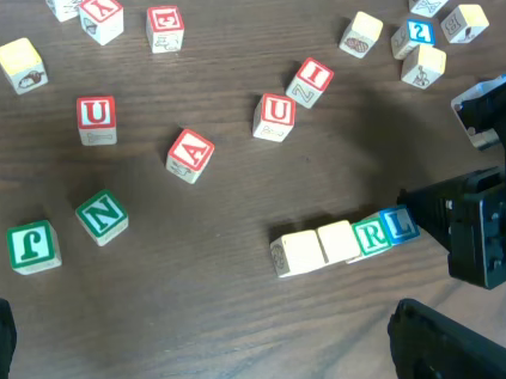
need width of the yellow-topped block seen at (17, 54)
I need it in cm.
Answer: roughly 3.0 cm
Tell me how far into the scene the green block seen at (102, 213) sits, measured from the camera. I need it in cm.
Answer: roughly 28.9 cm
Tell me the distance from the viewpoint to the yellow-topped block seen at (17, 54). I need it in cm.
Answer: roughly 32.4 cm
